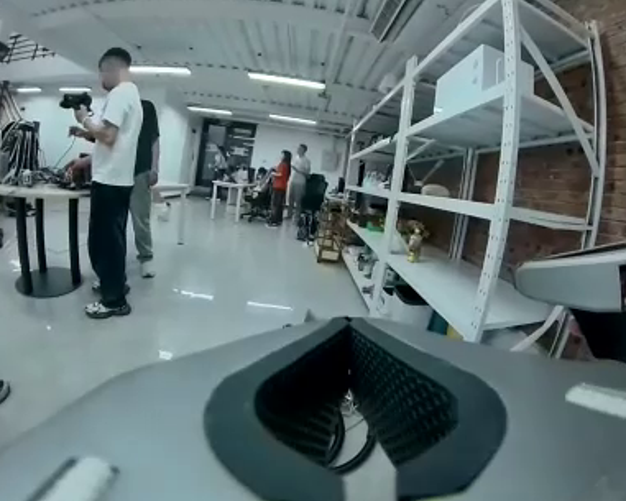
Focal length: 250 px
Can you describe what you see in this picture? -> A bright indoor workspace with a glossy floor, several people standing around, tables on the left and tall metal shelves against a brick wall on the right.
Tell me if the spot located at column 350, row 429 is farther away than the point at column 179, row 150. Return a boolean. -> false
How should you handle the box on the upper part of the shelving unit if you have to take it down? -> Grip both sides and keep it level.
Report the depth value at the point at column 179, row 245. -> approximately 3.03 meters
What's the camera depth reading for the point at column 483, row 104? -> approximately 0.67 meters
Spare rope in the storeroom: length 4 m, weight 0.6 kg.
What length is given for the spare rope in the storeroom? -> 4 m
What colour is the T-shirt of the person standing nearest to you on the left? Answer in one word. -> White
